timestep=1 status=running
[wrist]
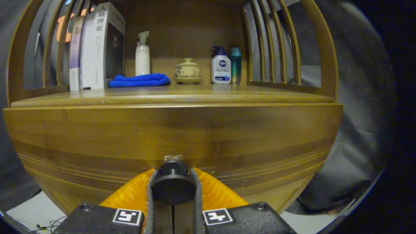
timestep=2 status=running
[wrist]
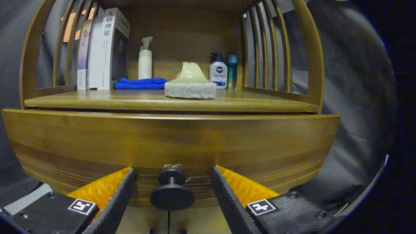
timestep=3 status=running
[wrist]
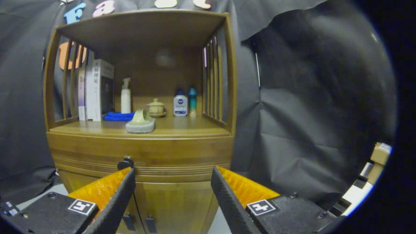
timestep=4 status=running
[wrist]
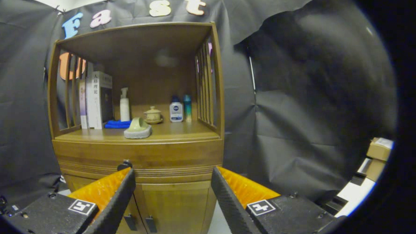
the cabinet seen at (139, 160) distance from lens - 14.0 inches
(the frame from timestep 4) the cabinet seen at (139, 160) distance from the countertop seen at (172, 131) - 6.3 inches
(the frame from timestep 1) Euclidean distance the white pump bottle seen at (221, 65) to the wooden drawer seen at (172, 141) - 14.8 inches
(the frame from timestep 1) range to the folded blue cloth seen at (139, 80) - 11.9 inches
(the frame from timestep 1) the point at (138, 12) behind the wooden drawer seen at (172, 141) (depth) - 8.6 inches
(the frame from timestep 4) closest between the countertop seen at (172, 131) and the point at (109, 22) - the countertop seen at (172, 131)
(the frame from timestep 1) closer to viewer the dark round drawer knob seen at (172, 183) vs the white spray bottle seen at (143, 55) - the dark round drawer knob
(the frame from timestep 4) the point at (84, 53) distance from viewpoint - 16.3 inches
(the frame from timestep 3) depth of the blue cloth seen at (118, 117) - 19.1 inches
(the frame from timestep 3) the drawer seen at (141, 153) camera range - 12.7 inches
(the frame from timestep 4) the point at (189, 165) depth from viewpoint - 15.3 inches
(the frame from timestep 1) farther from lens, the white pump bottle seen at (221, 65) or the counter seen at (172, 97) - the white pump bottle
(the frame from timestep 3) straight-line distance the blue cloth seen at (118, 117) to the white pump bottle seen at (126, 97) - 5.2 inches
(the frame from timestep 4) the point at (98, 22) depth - 31.3 inches
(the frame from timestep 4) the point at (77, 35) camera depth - 29.5 inches
